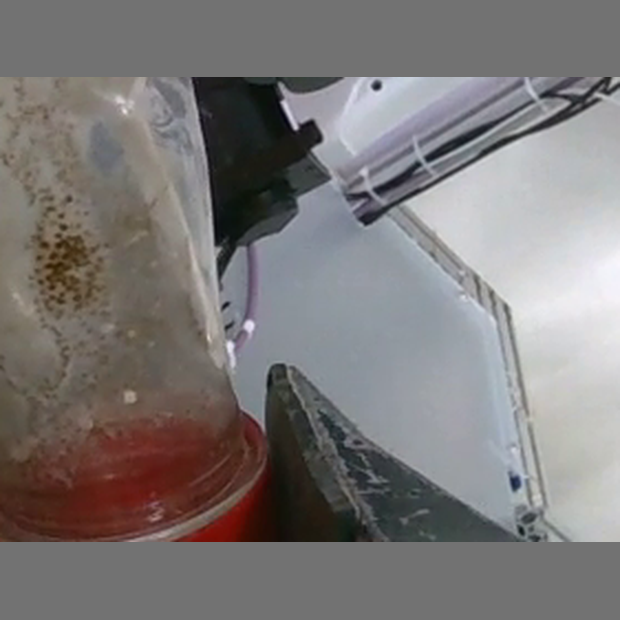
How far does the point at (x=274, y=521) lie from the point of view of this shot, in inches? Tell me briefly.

The point at (x=274, y=521) sits about 5.0 inches away.

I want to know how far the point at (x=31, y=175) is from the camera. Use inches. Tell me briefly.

It's 3.8 inches away.

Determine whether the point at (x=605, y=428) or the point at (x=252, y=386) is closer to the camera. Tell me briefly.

The point at (x=252, y=386) is in front.

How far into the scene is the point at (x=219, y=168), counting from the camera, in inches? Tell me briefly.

Around 18.7 inches.

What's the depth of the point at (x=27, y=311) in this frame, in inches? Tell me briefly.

Roughly 4.0 inches.

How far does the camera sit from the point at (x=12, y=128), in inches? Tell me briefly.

About 3.7 inches from the camera.

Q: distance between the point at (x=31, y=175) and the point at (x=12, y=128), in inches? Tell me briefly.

Close to 0.2 inches.

